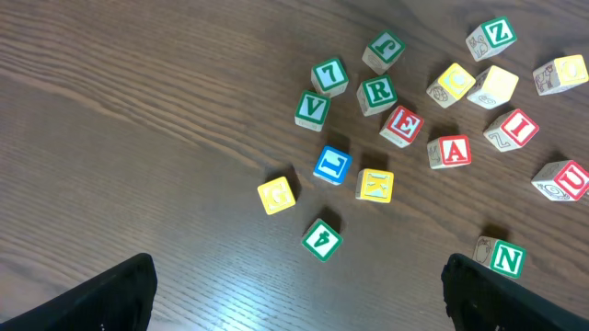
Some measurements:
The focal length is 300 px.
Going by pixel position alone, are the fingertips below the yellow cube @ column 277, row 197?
yes
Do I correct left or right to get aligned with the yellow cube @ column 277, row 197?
left
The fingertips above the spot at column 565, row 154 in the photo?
no
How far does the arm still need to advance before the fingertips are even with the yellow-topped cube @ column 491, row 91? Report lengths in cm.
23.6 cm
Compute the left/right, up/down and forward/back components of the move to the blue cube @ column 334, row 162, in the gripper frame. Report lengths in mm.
38 mm to the right; 56 mm down; 198 mm forward
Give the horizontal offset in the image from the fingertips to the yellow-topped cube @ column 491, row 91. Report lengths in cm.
20.0 cm to the right
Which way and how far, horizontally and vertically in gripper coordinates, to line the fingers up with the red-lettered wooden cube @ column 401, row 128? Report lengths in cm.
10.6 cm to the right; 2.6 cm down
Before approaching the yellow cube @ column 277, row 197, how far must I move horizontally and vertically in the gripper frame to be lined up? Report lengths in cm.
1.8 cm to the left; 8.5 cm down
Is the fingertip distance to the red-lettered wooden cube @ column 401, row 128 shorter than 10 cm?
no
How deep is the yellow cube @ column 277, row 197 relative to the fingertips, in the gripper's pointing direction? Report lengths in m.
0.180 m
